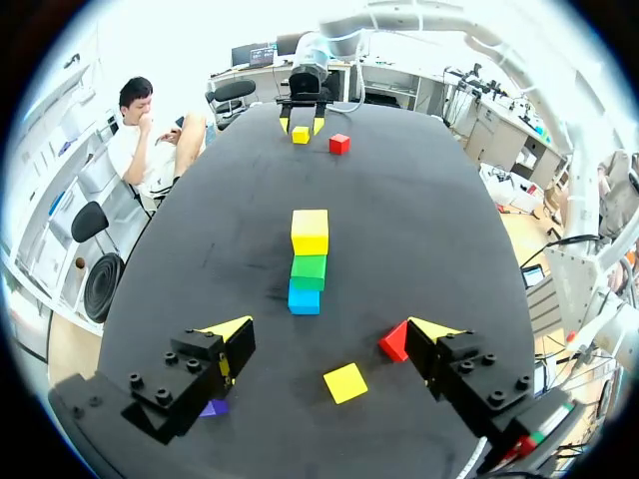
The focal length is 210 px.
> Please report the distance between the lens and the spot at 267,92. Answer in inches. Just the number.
82.8
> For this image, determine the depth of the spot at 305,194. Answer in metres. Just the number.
0.330
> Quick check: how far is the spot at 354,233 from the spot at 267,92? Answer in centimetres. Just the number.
278.5
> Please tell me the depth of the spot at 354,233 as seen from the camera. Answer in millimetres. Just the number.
287
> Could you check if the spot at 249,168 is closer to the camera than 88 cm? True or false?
True.
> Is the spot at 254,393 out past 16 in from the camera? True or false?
False.
